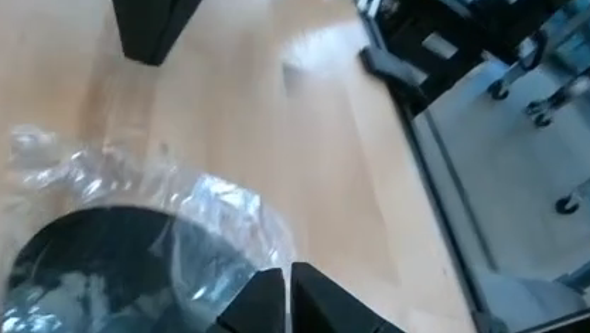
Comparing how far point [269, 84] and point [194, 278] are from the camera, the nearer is point [194, 278].
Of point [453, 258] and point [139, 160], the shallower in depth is point [139, 160].
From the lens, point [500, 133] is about 300.8cm away.
